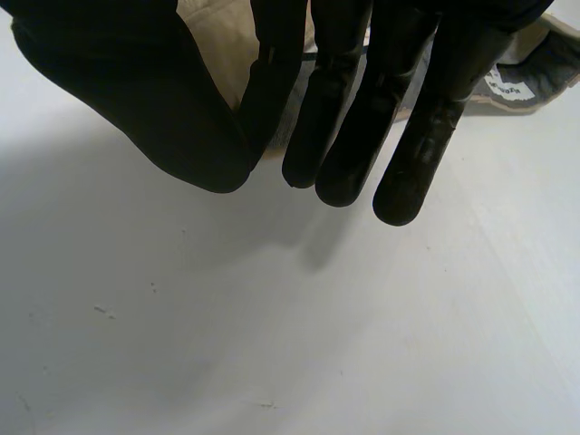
Where in the image do you see the label, and how far from the camera (in inches)? Answer: (x=507, y=86), 11.0 in
Estimate the distance from the camera to the spot at (x=574, y=296). Use a full sentence. Answer: Relative to the camera, the spot at (x=574, y=296) sits at a depth of 9.3 in.
